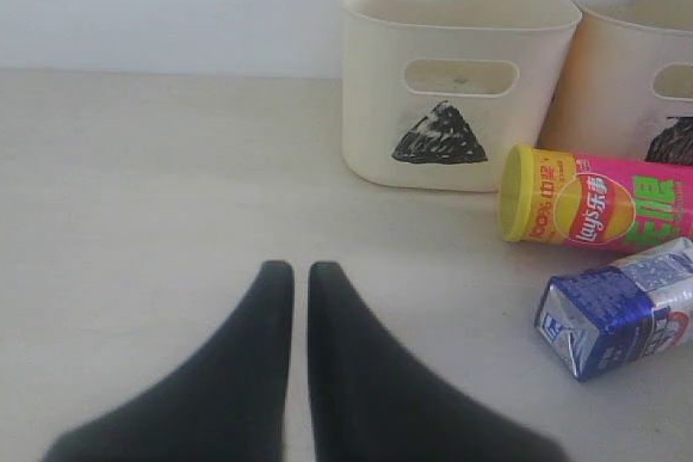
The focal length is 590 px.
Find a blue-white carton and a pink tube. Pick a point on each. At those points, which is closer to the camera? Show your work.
Blue-white carton: pixel (617, 313), depth ≈ 30.9 cm
Pink tube: pixel (592, 211), depth ≈ 38.9 cm
Comparison: 30.9 < 38.9
Closer: blue-white carton
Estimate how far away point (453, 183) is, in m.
0.48
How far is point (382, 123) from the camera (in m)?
0.46
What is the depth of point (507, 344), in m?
0.36
